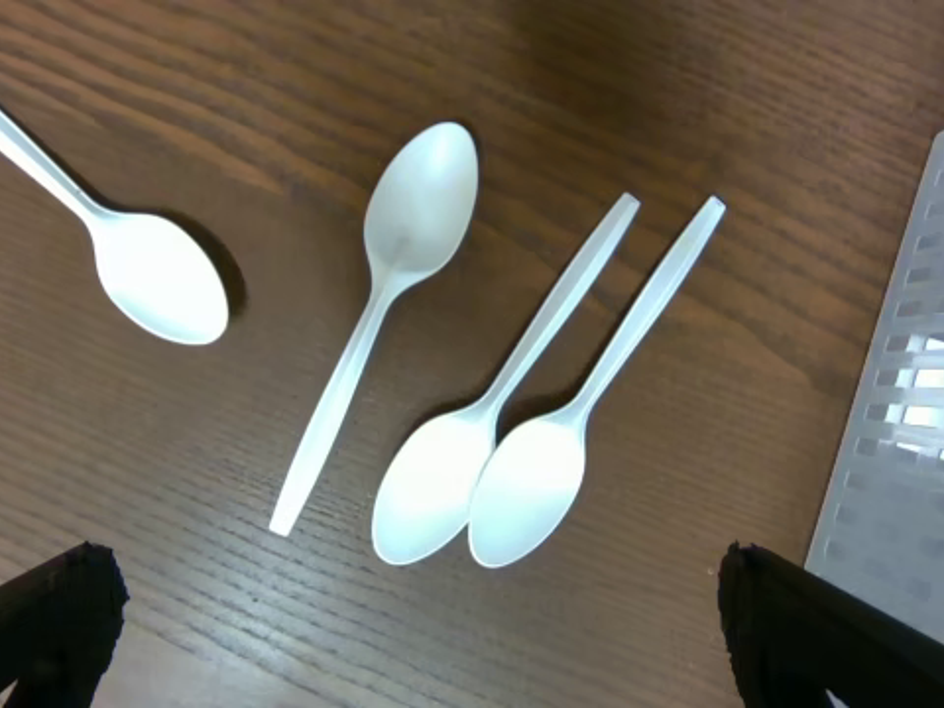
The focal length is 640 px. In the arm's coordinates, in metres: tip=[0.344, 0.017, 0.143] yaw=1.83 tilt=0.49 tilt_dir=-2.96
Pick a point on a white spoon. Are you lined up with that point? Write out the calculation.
White spoon: pixel (533, 472)
Where the gripper would land: (394, 459)
Error right in the image: about 0.052 m
Error up in the image: about -0.006 m
Image right, in the arm's axes = (cos(yaw), sin(yaw)) = (cos(1.83), sin(1.83)) = (-0.256, 0.967)
Image up, in the arm's axes = (-sin(yaw), cos(yaw)) = (-0.967, -0.256)
Move = error right * image right + error up * image up = 0.052 * (-0.256, 0.967) + (-0.006) * (-0.967, -0.256) = (-0.008, 0.052) m
Target = tip + move = (0.344, 0.017) + (-0.008, 0.052) = (0.336, 0.069) m
Distance to move = sqrt((-0.008)^2 + 0.052^2) = 0.053 m
Lined up (within 0.02 m)? 0.053 >= 0.02, so no
